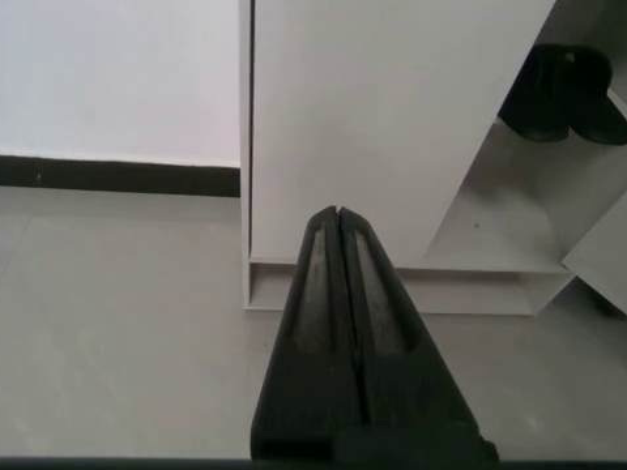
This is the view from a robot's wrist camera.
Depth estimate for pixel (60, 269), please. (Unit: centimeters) 47.5 cm
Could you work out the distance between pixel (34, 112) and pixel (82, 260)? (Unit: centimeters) 17.8 cm
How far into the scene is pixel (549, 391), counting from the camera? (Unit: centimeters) 47.7 cm
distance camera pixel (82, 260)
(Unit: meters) 0.485 m
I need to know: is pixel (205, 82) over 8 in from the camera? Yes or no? yes
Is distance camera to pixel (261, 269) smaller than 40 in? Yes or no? yes
